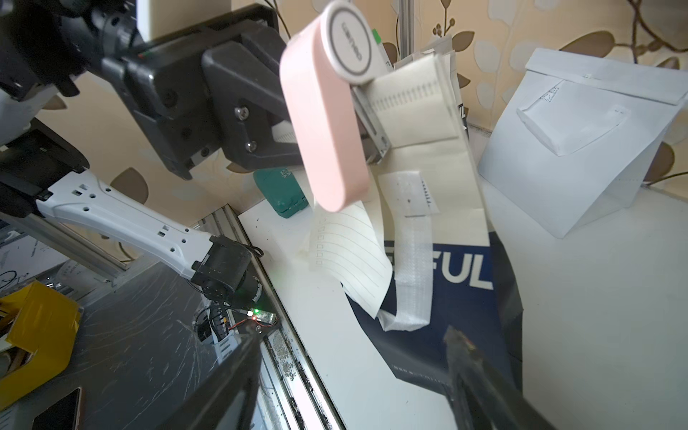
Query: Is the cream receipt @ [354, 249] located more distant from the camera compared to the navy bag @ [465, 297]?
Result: yes
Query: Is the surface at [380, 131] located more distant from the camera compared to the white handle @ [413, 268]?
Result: no
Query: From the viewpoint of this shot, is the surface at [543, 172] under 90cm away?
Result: yes
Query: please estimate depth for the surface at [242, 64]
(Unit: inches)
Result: 5.0in
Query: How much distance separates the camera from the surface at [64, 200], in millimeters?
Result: 314mm
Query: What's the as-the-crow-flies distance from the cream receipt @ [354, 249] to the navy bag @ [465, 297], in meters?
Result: 0.075m
